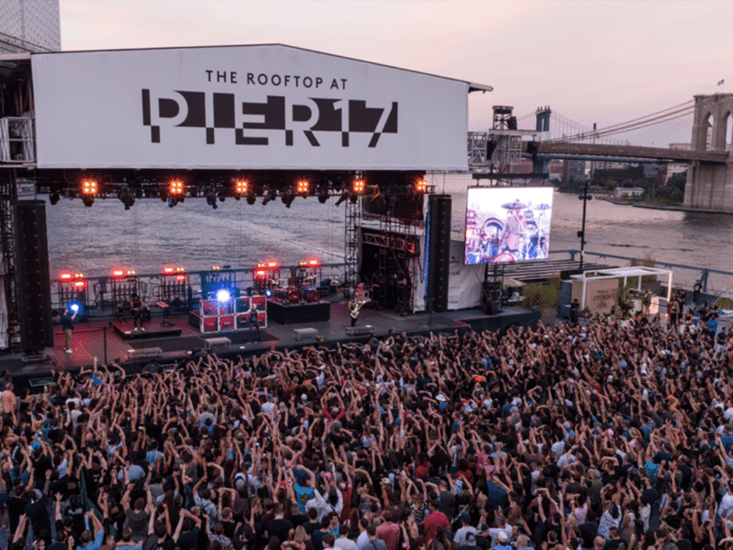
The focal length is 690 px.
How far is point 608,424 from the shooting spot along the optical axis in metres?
10.7

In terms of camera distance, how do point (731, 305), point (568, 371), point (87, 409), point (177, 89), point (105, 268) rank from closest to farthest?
point (87, 409) < point (568, 371) < point (177, 89) < point (731, 305) < point (105, 268)

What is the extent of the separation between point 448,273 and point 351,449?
48.9ft

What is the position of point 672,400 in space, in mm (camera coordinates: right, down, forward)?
(5129, 2108, 11786)

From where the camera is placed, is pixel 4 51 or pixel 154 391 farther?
pixel 4 51

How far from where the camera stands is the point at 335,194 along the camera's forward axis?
24291 millimetres

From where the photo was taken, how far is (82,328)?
2192 centimetres

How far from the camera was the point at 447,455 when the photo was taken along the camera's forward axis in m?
9.36

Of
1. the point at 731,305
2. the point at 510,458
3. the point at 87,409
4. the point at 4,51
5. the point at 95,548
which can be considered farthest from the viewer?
the point at 4,51

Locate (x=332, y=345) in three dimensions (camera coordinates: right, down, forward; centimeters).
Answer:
(-98, 204, 2006)

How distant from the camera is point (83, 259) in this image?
67165 mm

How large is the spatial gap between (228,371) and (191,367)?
968mm

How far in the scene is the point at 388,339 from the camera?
18.5m

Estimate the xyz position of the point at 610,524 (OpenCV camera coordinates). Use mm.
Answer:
(2594, 2649, 7441)

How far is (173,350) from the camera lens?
1913 cm

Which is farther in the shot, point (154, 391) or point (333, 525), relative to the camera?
point (154, 391)

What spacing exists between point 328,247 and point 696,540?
7276 centimetres

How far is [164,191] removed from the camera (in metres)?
20.6

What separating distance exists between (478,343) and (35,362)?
36.7 ft

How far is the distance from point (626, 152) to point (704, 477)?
68933mm

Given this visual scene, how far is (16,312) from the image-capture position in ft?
59.2

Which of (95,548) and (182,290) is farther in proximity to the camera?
(182,290)

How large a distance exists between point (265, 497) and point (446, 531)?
2117 mm
